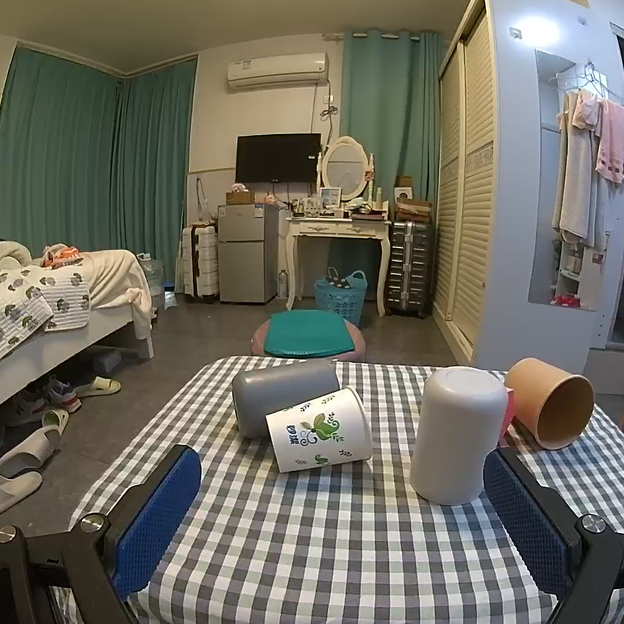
Q1. On a slide of this picture viewed from its reverse side, which way from the white printed cup at pixel (323, 432) is the brown paper cup at pixel (560, 424), right or left?
A1. Left.

Q2. If a tool must reach the brown paper cup at pixel (560, 424) from the side facing the white printed cup at pixel (323, 432), is that left or right, from the camera's view?
A2. Left.

